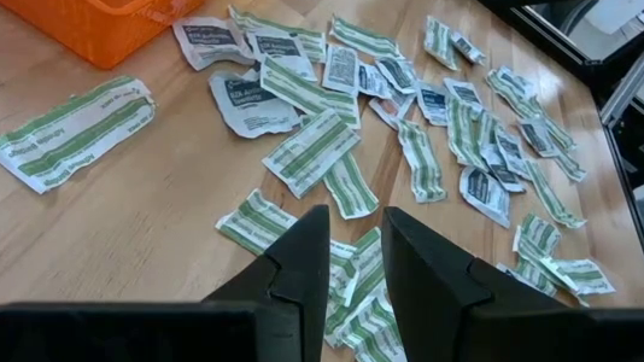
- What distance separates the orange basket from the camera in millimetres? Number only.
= 187
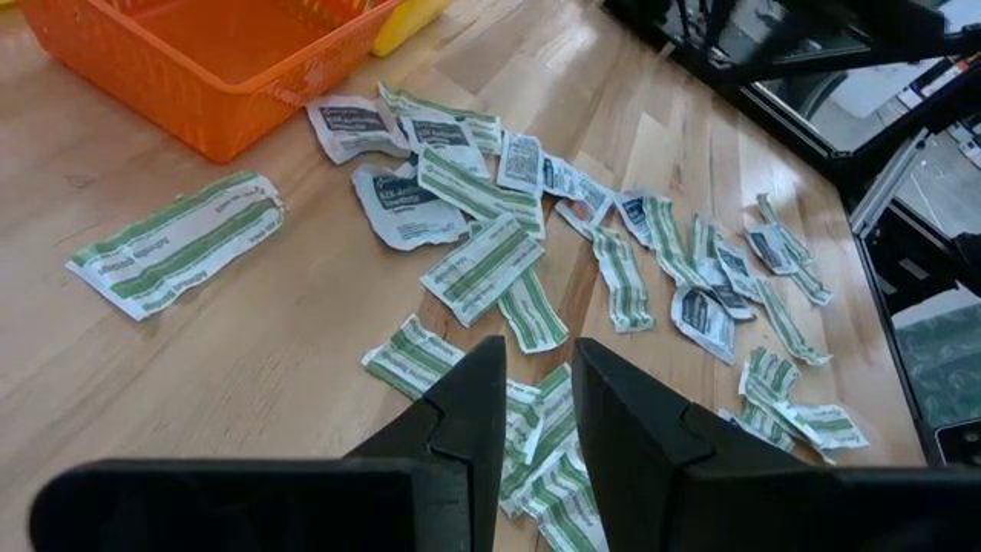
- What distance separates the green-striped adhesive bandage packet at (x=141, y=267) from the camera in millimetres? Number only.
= 192
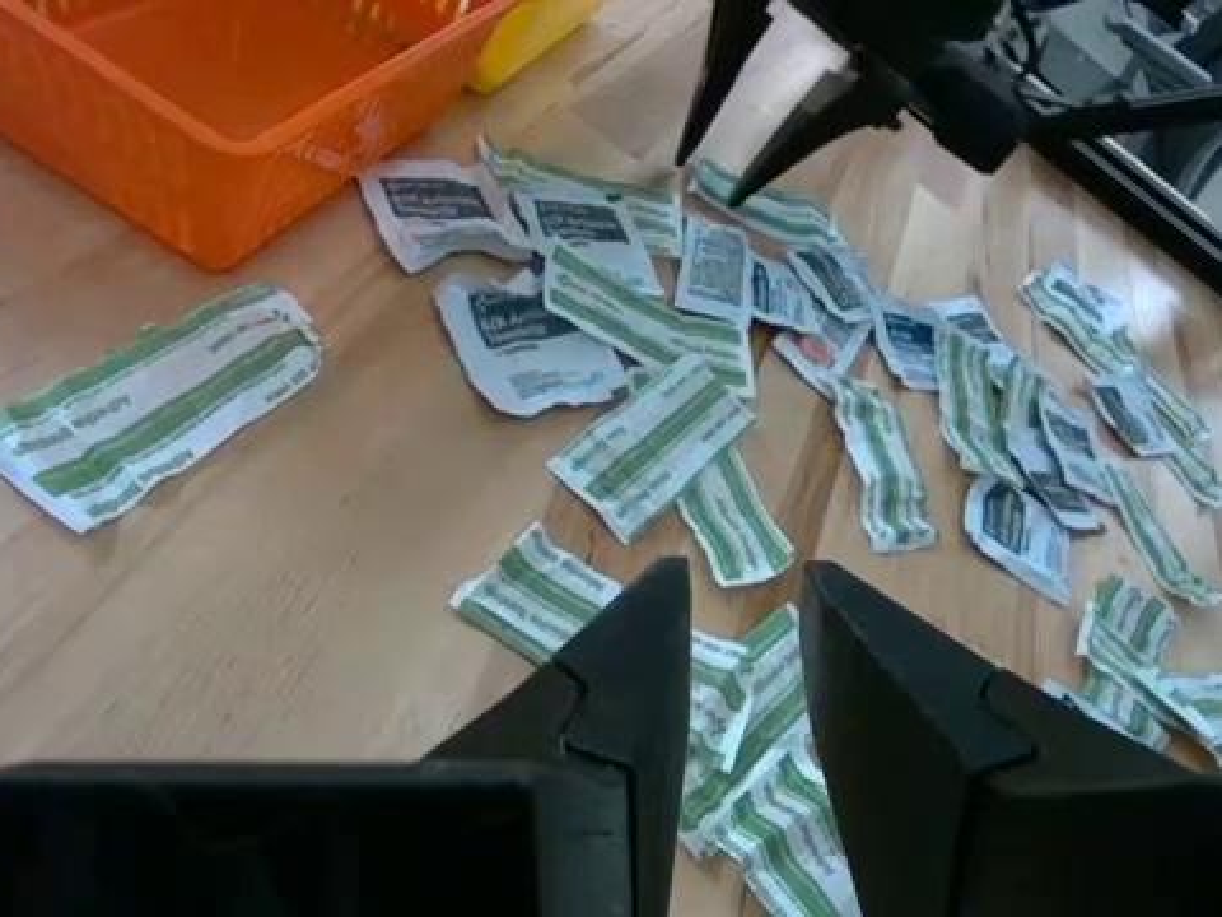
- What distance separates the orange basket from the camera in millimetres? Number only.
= 187
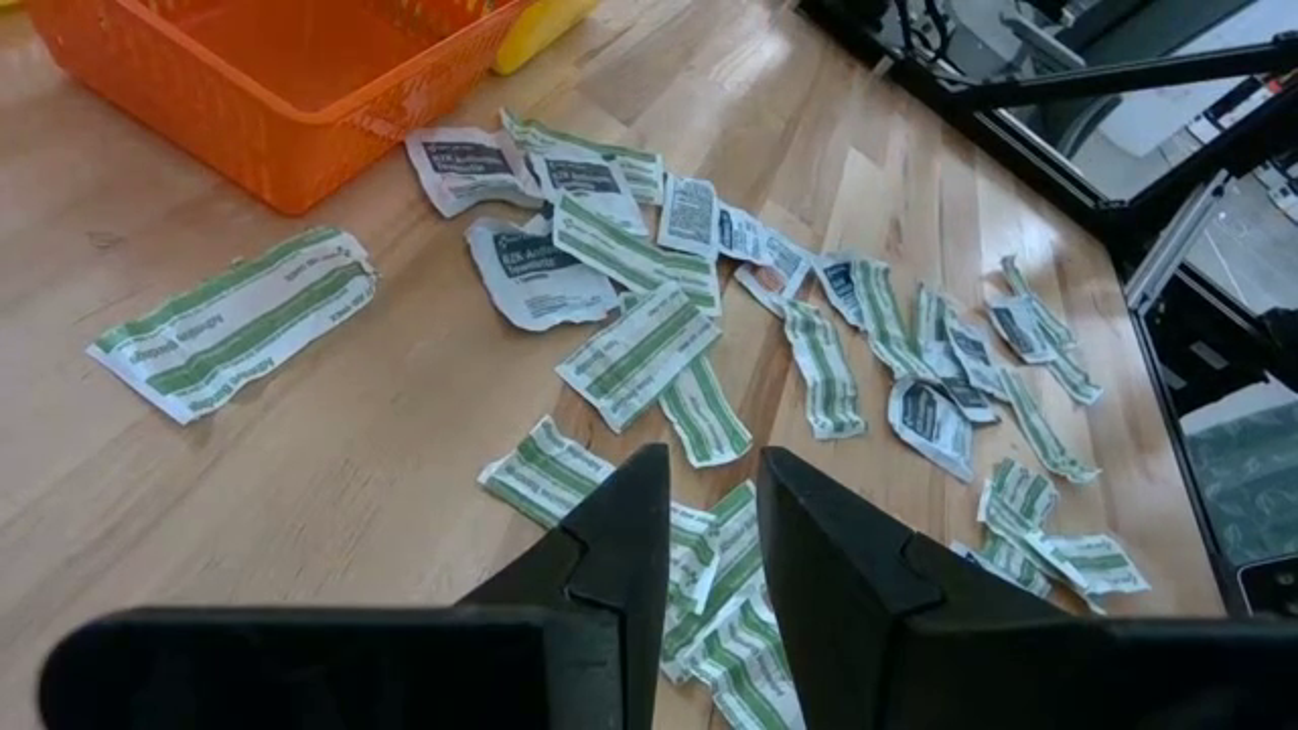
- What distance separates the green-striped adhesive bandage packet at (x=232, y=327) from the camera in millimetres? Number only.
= 202
